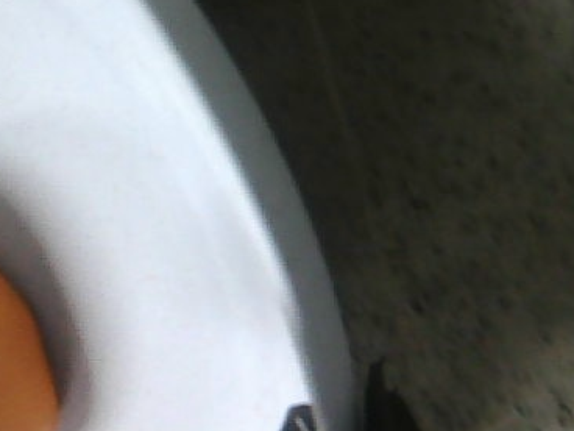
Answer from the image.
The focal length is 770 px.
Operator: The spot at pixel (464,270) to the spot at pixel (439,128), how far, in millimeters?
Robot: ~32 millimeters.
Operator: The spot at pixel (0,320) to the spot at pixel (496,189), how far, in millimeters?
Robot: ~105 millimeters.
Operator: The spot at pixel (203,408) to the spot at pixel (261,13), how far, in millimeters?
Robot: ~92 millimeters.
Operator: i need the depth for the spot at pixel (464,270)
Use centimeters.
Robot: ~17 centimeters.
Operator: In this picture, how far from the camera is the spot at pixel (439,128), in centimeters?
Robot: ~16 centimeters.
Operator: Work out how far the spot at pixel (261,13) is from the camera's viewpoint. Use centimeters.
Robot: ~18 centimeters.
